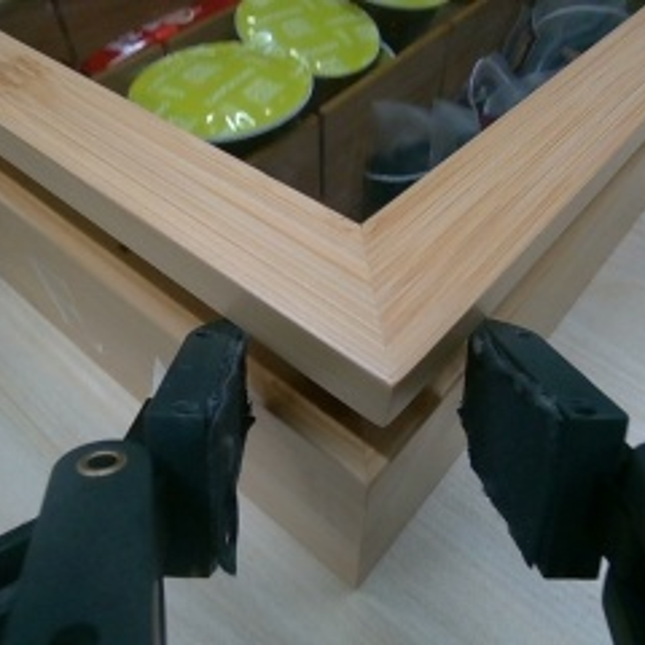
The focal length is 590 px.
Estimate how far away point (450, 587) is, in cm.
15.9
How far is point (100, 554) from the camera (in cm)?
5.2
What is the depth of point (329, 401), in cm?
9.5
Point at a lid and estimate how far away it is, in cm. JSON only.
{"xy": [229, 90], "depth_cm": 16.3}
